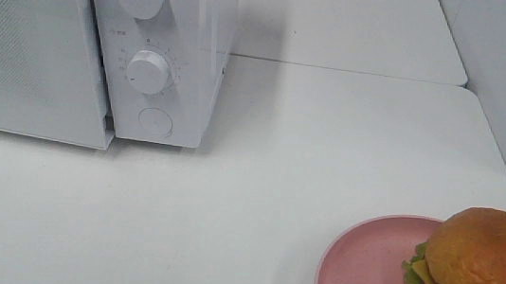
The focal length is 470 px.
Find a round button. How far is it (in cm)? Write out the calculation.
Position in the image: (154, 120)
Opposite edges: (138, 117), (171, 125)
Span in the image = √((171 − 138)² + (125 − 117)²) = 34 px
Actual span ≈ 3.5 cm
Distance from the camera = focal length × actual span ÷ span in the image = 470 × 3.5 ÷ 34 = 48.4 cm
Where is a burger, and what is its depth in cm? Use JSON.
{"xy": [485, 283], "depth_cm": 33.4}
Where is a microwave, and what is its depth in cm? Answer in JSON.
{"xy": [82, 73], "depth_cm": 45.8}
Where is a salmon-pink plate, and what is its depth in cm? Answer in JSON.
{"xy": [361, 265], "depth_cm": 42.3}
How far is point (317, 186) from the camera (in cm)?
50.5
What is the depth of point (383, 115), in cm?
59.9
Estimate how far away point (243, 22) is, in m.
0.75
